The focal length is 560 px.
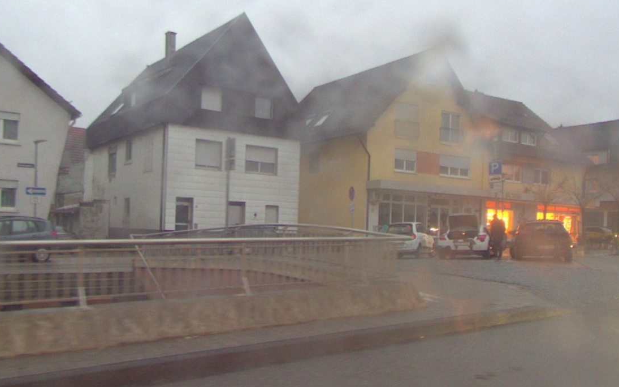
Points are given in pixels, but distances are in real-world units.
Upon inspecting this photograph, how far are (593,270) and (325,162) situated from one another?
79.3 feet

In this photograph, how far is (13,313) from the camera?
40.1ft

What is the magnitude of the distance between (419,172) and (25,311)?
1146 inches

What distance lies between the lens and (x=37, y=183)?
2122 cm

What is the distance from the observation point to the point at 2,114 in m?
22.5

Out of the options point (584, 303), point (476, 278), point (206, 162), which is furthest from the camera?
point (206, 162)

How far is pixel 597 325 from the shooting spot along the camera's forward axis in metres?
8.03

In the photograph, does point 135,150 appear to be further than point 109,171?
No

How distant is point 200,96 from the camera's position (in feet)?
97.7

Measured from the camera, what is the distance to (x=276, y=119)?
32336 mm

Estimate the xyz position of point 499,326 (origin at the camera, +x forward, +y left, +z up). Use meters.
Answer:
(7.69, -2.49, -1.70)

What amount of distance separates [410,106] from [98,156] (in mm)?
20903

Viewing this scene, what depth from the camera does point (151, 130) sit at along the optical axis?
29607 millimetres

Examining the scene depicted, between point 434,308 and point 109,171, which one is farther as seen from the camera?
point 109,171

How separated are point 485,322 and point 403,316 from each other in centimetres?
130

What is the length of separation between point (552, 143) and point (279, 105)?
2552cm

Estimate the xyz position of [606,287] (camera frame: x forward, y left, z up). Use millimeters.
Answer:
(11680, -5782, -1787)

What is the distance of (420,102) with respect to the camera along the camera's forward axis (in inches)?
1489

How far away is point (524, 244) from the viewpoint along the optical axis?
67.6 feet

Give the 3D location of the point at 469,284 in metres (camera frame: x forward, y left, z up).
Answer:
(10.89, -2.98, -1.66)

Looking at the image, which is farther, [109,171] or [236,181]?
[109,171]

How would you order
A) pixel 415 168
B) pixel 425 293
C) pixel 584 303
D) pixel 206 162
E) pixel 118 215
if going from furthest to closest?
pixel 415 168 → pixel 118 215 → pixel 206 162 → pixel 584 303 → pixel 425 293

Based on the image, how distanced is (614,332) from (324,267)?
13.3ft
